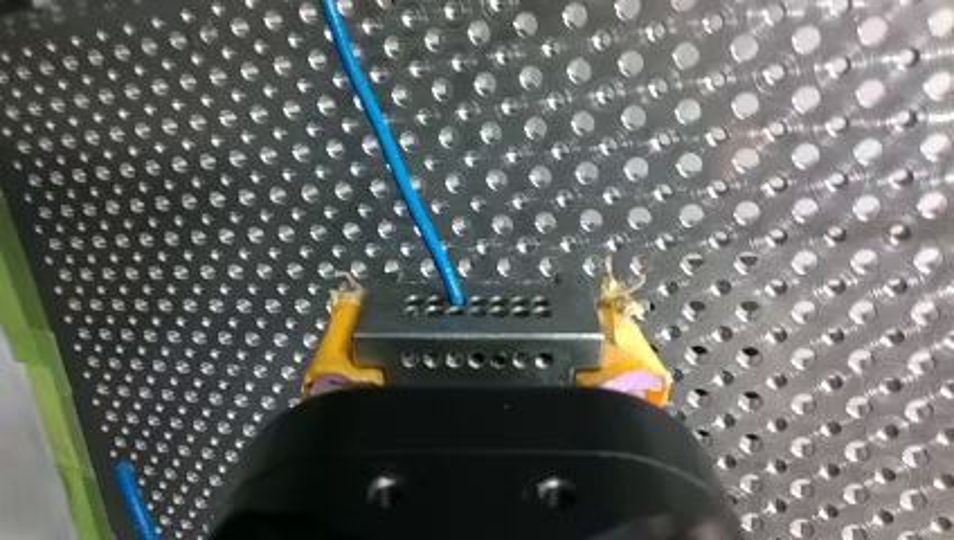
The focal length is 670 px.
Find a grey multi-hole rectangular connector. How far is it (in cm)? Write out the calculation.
Location: (520, 336)
Edges: (354, 339), (599, 330)
Size in pixels = sqrt((599 - 354)^2 + (339 - 330)^2) = 245 px
Physical size: about 4.3 cm
Depth = focal length * physical size / size in pixels = 670 * 4.3 / 245 = 11.8 cm
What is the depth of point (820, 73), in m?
0.232
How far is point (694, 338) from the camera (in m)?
0.281
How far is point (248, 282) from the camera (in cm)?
37.0
